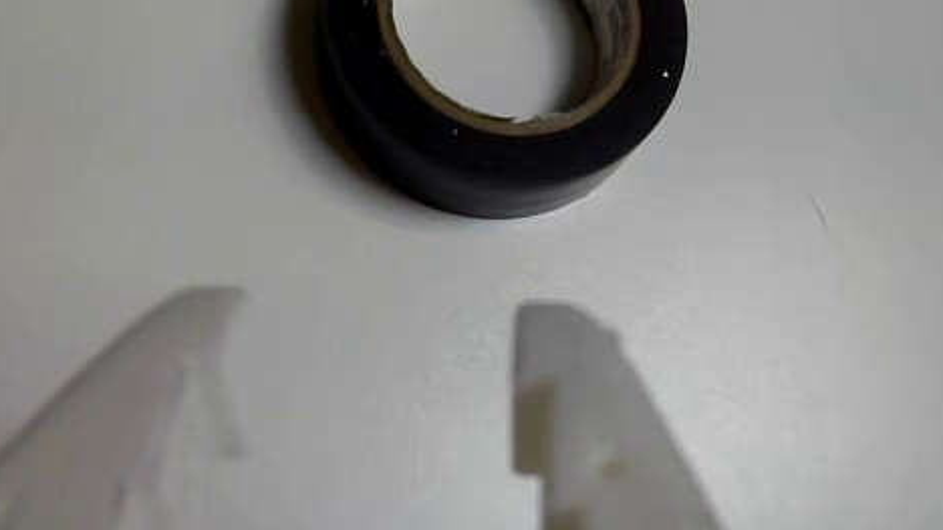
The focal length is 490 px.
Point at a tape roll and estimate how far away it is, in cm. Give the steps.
Position in the image: (492, 160)
Edges: (321, 0), (683, 73)
Span in the image = √((683 - 321)² + (73 - 0)²) = 369 px
True span ≈ 9.3 cm
Depth = focal length · true span / span in the image = 490 · 9.3 / 369 = 12.3 cm
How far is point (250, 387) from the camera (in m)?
0.12
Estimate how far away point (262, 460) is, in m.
0.12
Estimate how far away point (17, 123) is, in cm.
13.0
